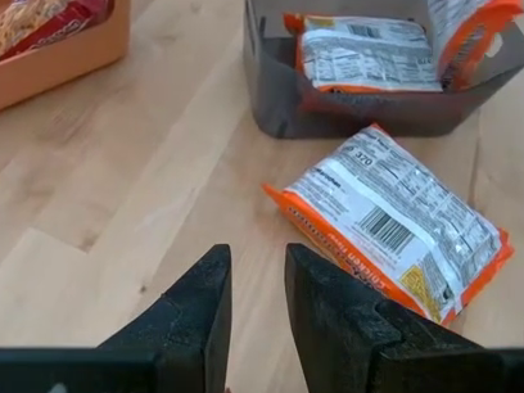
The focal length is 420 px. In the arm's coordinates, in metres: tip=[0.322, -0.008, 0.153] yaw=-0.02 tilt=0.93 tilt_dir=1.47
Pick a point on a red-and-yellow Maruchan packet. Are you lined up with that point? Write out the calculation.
Red-and-yellow Maruchan packet: pixel (369, 204)
Spot straight below the gripper: (211, 377)
Offset right in the image ≈ 0.099 m
Offset up in the image ≈ 0.099 m
Image right, in the arm's axes = (cos(yaw), sin(yaw)) = (cos(-0.02), sin(-0.02)) = (1.000, -0.020)
Image up, in the arm's axes = (-sin(yaw), cos(yaw)) = (0.020, 1.000)
Move = offset right × image right + offset up × image up = 0.099 × (1.000, -0.020) + 0.099 × (0.020, 1.000) = (0.101, 0.097) m
Goal = tip + move = (0.322, -0.008) + (0.101, 0.097) = (0.423, 0.089) m
Distance to move = √(0.101² + 0.097²) = 0.140 m
Lined up (within 0.02 m)? 0.140 ≥ 0.02, so no
